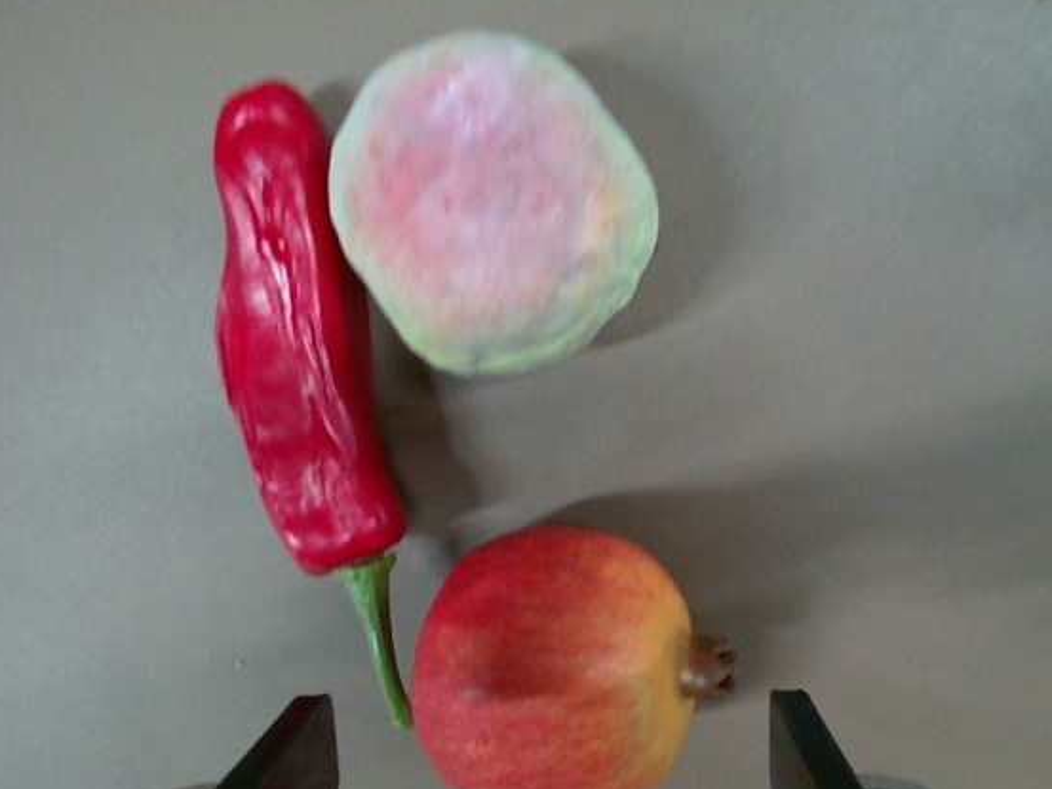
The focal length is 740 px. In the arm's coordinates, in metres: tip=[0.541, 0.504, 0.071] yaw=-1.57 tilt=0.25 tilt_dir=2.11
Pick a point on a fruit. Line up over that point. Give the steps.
Fruit: at (562, 673)
Going straight down, the gripper lands at: (561, 688)
Error right in the picture ≈ 0.000 m
Error up in the picture ≈ 0.003 m
Picture right, in the arm's axes = (cos(yaw), sin(yaw)) = (cos(-1.57), sin(-1.57)) = (0.001, -1.000)
Picture up, in the arm's axes = (-sin(yaw), cos(yaw)) = (1.000, 0.001)
Move = error right * picture right + error up * picture up = 0.000 * (0.001, -1.000) + 0.003 * (1.000, 0.001) = (0.003, 0.000) m
New position = tip + move = (0.541, 0.504) + (0.003, 0.000) = (0.544, 0.504) m
Distance to move = sqrt(0.003^2 + 0.000^2) = 0.003 m
Lined up already (within 0.02 m)? 0.003 < 0.02, so yes
